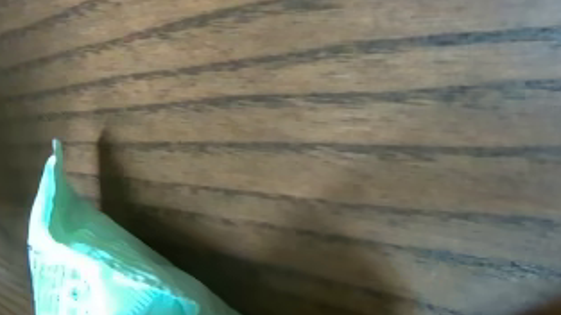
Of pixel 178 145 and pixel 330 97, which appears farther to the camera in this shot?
pixel 178 145

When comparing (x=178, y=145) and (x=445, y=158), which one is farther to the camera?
(x=178, y=145)

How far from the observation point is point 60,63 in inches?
5.12

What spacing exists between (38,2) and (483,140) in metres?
0.101

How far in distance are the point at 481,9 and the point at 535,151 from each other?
0.018 metres

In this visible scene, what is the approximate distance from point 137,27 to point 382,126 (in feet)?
0.175

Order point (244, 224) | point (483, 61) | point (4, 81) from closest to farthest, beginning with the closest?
point (483, 61)
point (244, 224)
point (4, 81)

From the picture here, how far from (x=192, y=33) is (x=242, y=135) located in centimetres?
2.0

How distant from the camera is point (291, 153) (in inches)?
3.75

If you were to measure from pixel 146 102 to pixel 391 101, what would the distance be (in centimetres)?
5.3

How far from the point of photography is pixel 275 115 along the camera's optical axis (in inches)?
3.74

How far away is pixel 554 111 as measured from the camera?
0.228ft

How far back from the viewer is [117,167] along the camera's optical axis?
12.7 centimetres

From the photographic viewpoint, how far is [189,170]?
4.42 inches

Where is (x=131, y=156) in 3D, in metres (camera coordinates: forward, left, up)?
(0.123, 0.032, 0.000)

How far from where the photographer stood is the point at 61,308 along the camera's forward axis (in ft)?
0.377

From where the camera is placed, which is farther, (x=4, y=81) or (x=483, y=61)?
(x=4, y=81)

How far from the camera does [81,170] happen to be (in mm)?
137

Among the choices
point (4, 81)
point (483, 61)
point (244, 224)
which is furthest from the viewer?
point (4, 81)

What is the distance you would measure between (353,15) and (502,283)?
4.1cm

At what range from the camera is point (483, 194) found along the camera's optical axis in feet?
0.254

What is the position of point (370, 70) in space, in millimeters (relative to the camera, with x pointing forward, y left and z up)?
(83, -12, 12)

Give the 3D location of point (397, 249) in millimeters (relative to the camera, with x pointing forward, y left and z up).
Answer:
(88, -17, -14)
